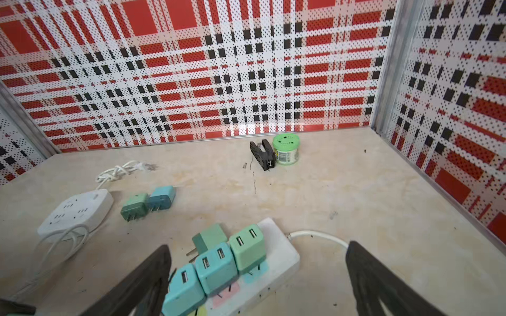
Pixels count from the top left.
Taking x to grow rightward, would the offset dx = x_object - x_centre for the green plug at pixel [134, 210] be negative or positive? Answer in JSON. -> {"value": "negative"}
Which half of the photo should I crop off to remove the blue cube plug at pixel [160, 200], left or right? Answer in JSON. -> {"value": "left"}
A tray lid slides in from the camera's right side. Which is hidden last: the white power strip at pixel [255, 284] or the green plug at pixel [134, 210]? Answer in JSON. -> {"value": "the green plug"}
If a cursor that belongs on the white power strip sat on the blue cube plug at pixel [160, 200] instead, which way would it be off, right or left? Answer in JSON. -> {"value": "left"}
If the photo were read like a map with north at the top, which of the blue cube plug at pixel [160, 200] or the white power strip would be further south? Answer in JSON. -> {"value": "the white power strip"}
